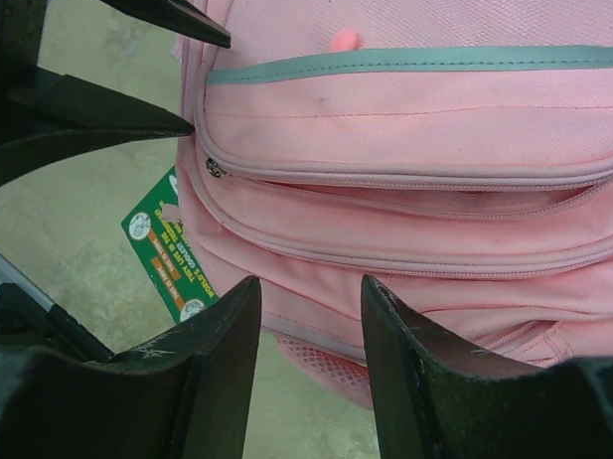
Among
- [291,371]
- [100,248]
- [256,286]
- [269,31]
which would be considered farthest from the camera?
[100,248]

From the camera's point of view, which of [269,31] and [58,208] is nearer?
[269,31]

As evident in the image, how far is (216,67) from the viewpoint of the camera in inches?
8.61

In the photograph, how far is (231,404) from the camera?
96 mm

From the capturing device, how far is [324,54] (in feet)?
0.62

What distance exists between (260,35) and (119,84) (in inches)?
9.74

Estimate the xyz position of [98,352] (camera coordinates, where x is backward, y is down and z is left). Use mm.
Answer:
(-341, 108, 183)

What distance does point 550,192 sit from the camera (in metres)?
0.16

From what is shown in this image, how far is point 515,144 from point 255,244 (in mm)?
128

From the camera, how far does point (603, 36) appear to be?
15.6cm

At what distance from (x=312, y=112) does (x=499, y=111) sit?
8.0 centimetres

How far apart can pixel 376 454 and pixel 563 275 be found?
17.1 cm

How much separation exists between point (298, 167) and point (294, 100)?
3.6 cm

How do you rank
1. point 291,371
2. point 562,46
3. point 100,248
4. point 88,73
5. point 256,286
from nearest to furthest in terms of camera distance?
point 256,286, point 562,46, point 291,371, point 100,248, point 88,73

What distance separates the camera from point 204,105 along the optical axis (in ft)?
0.70

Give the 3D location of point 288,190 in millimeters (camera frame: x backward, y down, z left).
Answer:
(-196, -19, 9)

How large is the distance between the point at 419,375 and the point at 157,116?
0.20 meters

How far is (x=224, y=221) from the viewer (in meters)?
0.21

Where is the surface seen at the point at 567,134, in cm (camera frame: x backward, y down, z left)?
(-14.6, -3.6, -9.9)

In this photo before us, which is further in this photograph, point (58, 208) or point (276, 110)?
point (58, 208)

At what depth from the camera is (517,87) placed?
0.518 ft

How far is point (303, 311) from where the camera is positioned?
7.46 inches

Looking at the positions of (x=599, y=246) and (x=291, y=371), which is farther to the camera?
(x=291, y=371)
